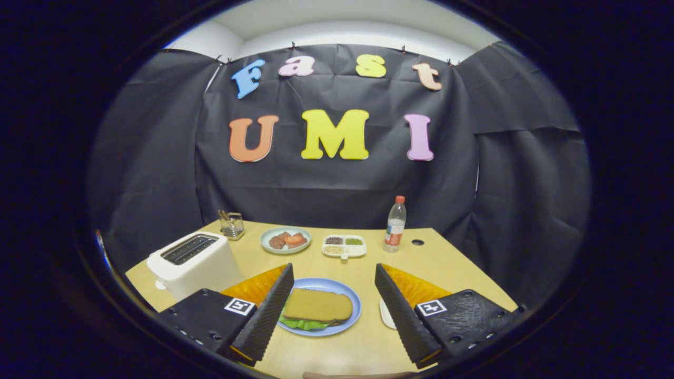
Question: I want to know how far the spot at (286, 222) is from the camera. Report lengths in millimetres. Reply in plain English.
Answer: Approximately 891 millimeters.

Question: I want to know how far the white tray at (385, 314) is from the camera. Report lengths in millimetres. Reply in plain English.
Answer: Approximately 267 millimeters.

Question: I want to know how far the pale green plate at (269, 244) is from the camera. Report lengths in millimetres. Reply in plain English.
Answer: Approximately 555 millimeters.

Question: I want to know how far the spot at (212, 111) is from the camera. Report lengths in millimetres. Reply in plain English.
Answer: Approximately 723 millimeters.

